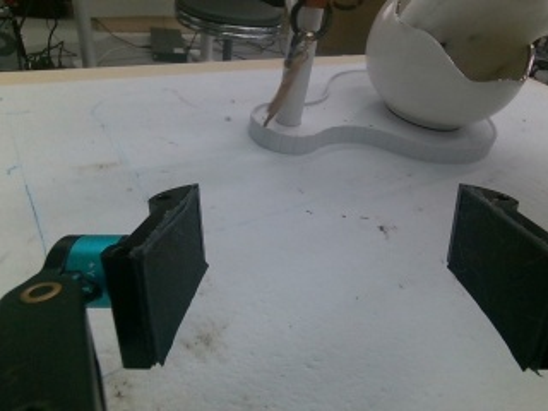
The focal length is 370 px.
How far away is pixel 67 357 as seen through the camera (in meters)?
0.052

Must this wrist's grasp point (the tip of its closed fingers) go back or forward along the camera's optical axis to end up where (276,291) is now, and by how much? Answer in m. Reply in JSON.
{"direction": "forward", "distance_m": 0.069}

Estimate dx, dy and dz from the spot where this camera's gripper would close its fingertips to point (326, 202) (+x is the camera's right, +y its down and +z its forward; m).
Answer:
(0.018, -0.009, 0.130)

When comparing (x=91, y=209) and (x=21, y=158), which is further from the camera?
(x=21, y=158)

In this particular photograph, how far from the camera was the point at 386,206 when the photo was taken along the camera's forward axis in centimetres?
24.8

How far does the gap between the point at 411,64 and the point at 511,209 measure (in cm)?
22.7

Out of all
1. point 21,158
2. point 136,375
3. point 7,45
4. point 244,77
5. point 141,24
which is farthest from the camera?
point 141,24

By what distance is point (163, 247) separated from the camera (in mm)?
80

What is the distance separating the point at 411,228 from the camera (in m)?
0.234

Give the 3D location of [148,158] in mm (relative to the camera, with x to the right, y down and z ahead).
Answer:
(-83, -31, 251)

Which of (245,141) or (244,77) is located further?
(244,77)

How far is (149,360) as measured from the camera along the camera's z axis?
0.245 ft

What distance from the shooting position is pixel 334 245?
213 mm

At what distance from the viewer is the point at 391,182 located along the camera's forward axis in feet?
0.891

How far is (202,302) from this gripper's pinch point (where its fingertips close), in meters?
0.085

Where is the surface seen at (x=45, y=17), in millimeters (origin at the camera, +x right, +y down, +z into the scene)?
(-1297, -1068, 2175)

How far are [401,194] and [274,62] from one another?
25.1 cm

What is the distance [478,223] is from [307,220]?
137 millimetres

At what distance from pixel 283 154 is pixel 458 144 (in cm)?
15.3

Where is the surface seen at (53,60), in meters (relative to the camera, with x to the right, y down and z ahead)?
(-1.009, -0.666, 1.756)

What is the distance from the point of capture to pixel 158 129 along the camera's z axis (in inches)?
11.06

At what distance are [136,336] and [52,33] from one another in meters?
2.386

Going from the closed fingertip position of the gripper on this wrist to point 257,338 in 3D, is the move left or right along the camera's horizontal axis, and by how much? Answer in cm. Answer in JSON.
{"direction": "left", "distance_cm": 2.3}

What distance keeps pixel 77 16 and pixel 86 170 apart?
1606 mm

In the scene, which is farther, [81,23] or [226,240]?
[81,23]

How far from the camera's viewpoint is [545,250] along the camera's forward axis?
0.071 metres

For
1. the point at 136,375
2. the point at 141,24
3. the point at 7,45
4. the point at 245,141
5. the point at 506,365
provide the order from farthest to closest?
the point at 141,24 → the point at 7,45 → the point at 245,141 → the point at 506,365 → the point at 136,375
